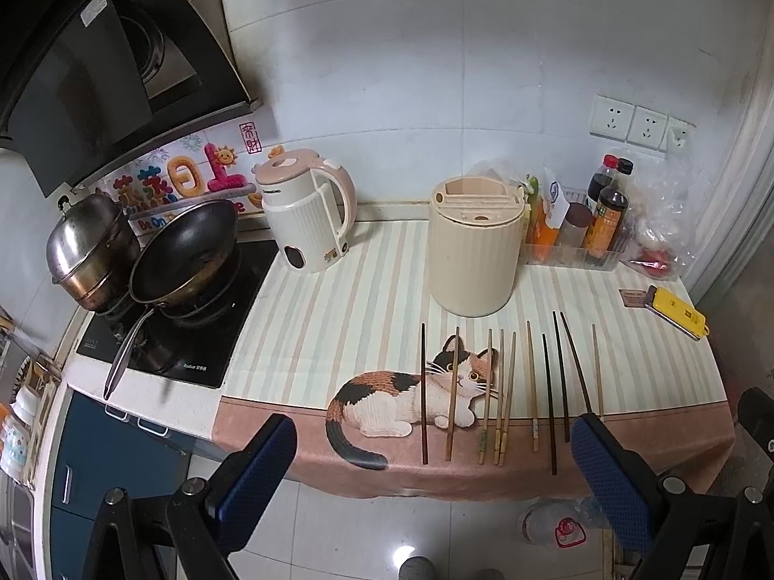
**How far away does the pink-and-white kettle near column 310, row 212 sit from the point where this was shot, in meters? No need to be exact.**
around 0.56 meters

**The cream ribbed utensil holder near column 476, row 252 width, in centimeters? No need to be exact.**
around 14 centimeters

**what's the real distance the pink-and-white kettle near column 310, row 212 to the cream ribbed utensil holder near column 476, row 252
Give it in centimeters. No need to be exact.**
around 33 centimeters

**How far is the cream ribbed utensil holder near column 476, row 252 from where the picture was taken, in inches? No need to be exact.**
around 18 inches

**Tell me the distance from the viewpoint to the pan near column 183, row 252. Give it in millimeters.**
around 621 millimeters

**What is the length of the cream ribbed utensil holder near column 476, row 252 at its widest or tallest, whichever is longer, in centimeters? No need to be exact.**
around 24 centimeters

